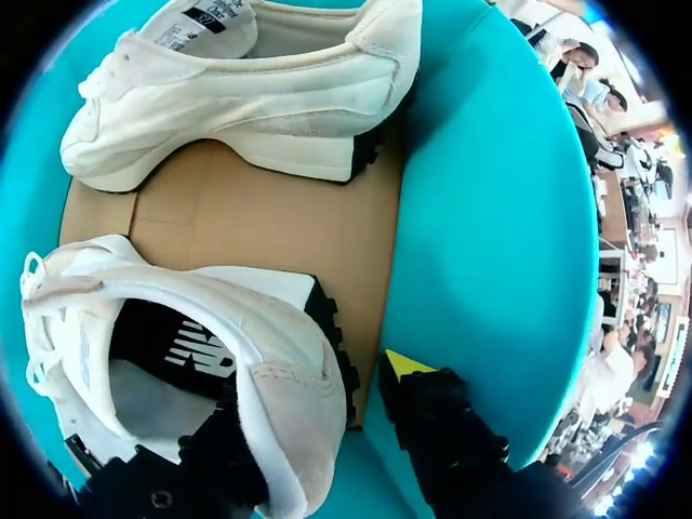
<question>How much distance separates the camera from the box wall @ [487, 250]? Report lengths in cm.</question>
<answer>Looking through the camera, the box wall @ [487, 250] is about 7.5 cm away.</answer>
<question>Estimate how far from the lens the spot at [269, 275] is. Report lengths in cm.</question>
<answer>Measured from the camera, the spot at [269, 275] is 13.0 cm away.</answer>
<question>What depth does the camera see the spot at [201, 230] at? Report lengths in cm.</question>
<answer>Relative to the camera, the spot at [201, 230] sits at a depth of 13.4 cm.</answer>
